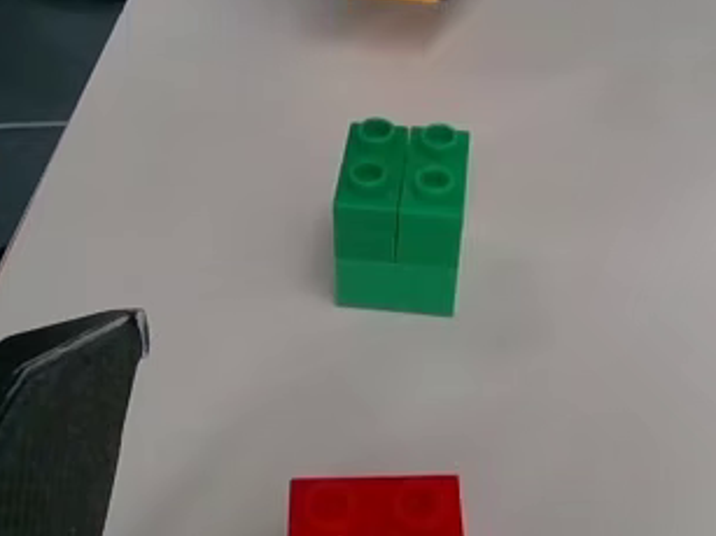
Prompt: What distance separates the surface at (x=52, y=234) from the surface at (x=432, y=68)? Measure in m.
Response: 0.131

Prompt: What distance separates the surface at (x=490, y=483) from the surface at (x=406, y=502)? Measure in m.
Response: 0.047

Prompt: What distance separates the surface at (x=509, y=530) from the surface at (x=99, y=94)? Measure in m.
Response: 0.186

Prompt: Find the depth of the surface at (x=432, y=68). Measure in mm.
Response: 302

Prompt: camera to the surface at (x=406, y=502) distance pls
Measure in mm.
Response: 157

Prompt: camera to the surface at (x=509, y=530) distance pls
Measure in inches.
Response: 7.5

